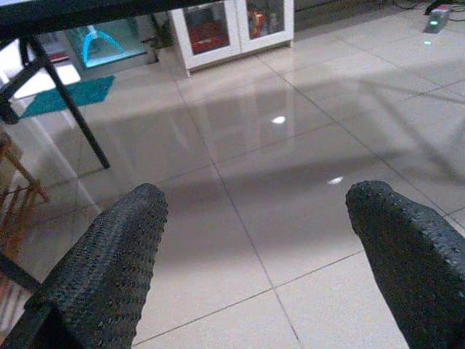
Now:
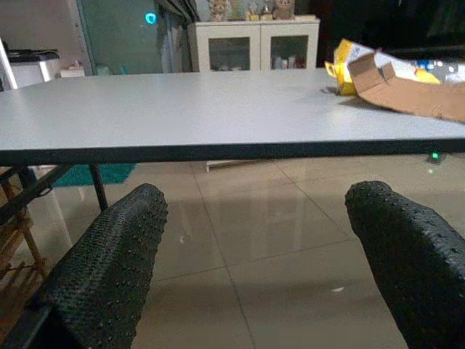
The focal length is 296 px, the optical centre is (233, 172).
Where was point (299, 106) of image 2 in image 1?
out of view
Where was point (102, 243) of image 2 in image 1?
on the gripper
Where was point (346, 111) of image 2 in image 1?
out of view
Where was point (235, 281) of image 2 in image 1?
[224, 175]
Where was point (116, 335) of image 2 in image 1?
on the gripper
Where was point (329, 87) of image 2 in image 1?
out of view
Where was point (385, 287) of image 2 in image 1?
on the gripper
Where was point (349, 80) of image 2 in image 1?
out of view
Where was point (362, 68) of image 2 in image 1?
out of view
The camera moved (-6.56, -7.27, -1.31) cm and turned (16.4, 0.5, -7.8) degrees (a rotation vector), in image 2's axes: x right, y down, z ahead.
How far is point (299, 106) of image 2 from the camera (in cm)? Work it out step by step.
Same point in image 1: out of view, so can't triangulate
Depth ≈ 46.7 cm
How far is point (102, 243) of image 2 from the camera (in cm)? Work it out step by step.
Same point in image 1: it moves with the camera, so can't triangulate
Depth ≈ 6.5 cm
